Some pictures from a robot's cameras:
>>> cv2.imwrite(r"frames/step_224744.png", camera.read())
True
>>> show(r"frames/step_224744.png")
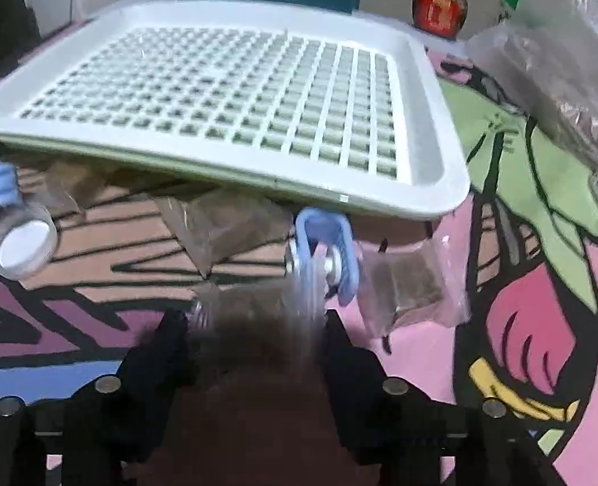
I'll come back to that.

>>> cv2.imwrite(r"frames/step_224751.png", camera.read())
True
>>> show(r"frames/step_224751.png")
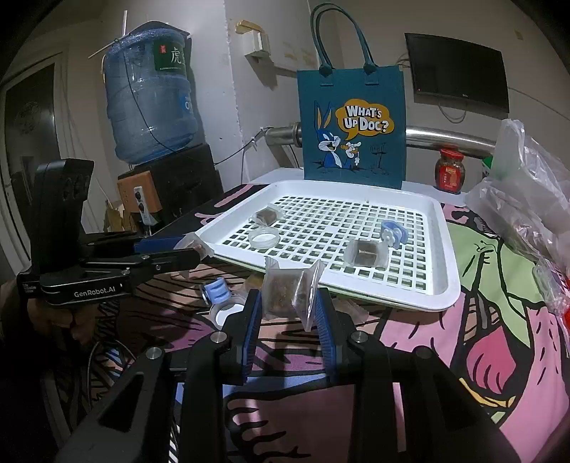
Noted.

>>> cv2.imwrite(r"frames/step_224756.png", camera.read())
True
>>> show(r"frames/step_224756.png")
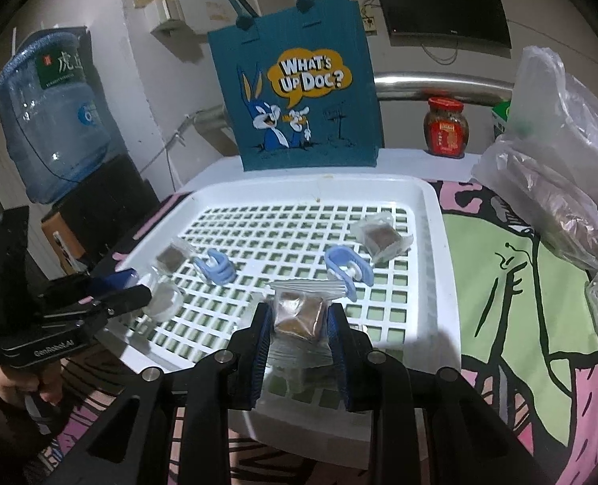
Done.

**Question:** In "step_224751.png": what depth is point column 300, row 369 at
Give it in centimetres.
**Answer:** It's about 14.8 cm away.

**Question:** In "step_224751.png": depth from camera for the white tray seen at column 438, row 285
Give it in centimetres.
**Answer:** About 17.7 cm.

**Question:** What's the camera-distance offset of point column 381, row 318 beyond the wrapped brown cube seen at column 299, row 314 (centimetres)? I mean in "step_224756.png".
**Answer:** Around 4.1 cm deeper.

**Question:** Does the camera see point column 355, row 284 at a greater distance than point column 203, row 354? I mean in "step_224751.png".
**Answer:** Yes

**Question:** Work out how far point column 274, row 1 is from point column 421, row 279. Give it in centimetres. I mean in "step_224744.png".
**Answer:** ~43.7 cm

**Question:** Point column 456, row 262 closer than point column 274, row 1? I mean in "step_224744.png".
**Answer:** Yes

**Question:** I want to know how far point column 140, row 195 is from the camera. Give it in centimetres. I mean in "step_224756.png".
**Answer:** Approximately 50.2 cm.

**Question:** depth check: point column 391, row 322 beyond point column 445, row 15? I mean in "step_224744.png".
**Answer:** No

